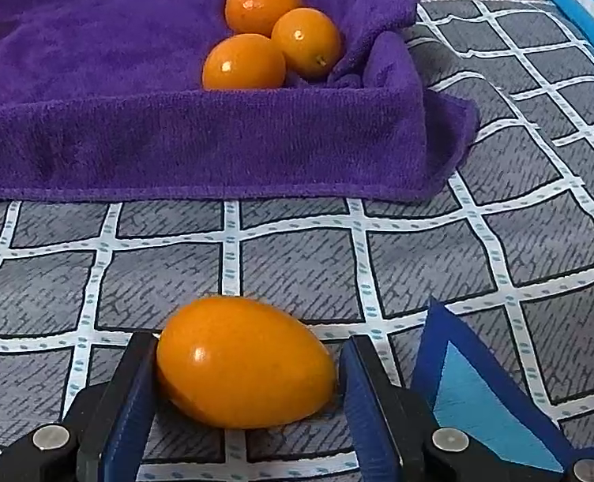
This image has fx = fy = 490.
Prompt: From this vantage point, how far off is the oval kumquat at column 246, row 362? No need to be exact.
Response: 10 centimetres

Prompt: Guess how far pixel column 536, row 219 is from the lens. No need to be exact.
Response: 15 centimetres

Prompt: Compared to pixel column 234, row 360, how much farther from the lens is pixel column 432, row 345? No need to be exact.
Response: 3 centimetres

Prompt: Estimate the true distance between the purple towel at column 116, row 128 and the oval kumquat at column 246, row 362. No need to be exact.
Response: 9 centimetres

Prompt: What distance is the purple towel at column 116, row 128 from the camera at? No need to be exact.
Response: 15 centimetres

